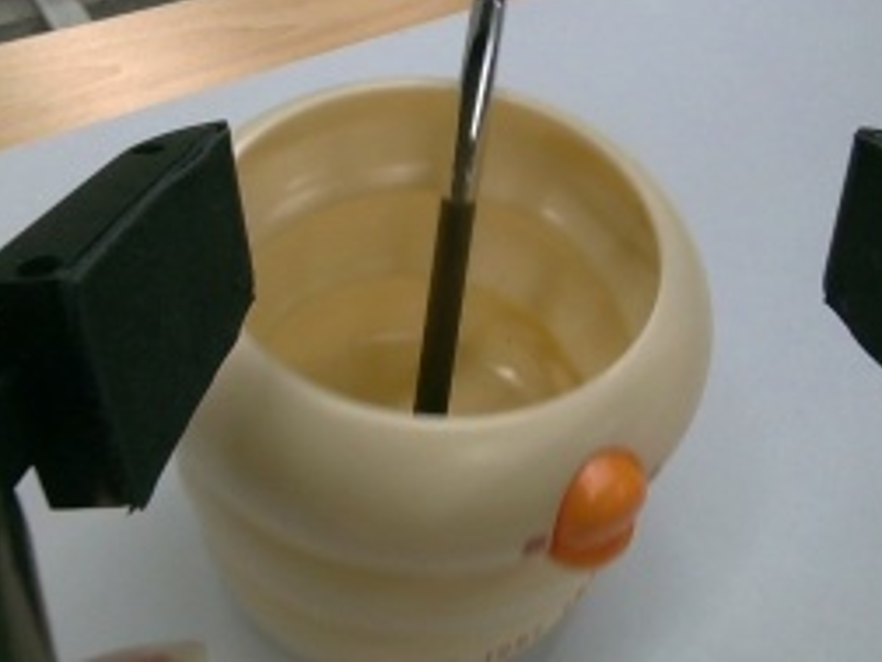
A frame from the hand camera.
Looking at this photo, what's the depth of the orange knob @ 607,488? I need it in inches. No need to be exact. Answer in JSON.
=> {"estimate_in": 4}
